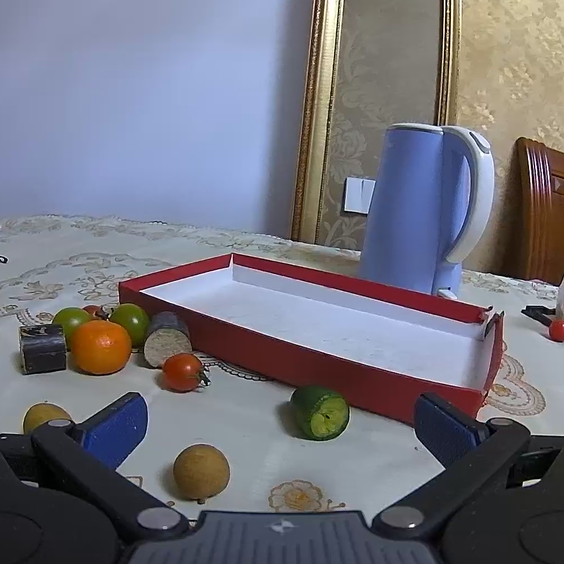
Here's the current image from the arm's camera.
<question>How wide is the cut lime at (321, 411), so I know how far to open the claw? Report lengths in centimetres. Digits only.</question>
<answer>3.1</answer>
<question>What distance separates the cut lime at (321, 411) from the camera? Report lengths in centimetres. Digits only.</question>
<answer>22.8</answer>
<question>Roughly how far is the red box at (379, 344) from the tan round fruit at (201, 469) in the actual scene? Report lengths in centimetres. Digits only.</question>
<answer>23.8</answer>
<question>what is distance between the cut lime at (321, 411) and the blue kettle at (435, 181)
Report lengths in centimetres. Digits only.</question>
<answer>37.6</answer>
